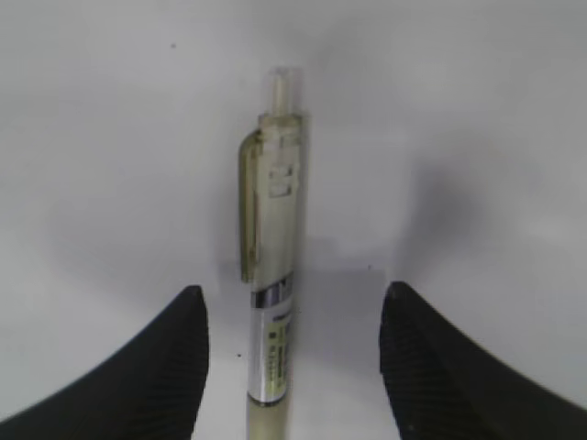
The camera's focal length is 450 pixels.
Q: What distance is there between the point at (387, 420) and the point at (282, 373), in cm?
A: 4
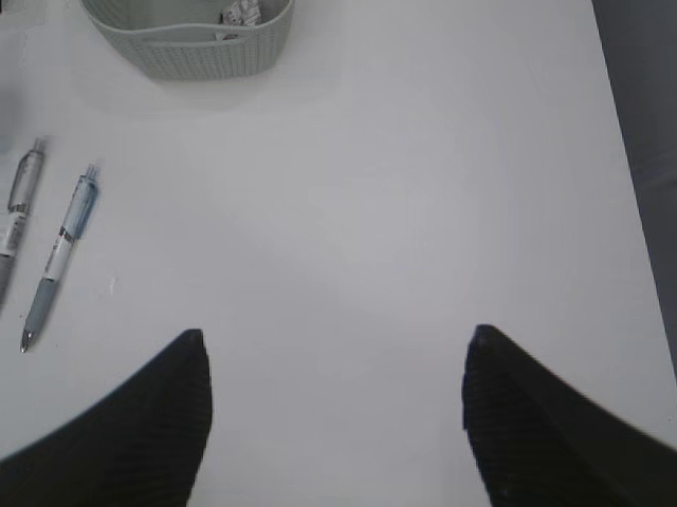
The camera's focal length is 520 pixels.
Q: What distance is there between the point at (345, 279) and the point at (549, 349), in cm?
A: 18
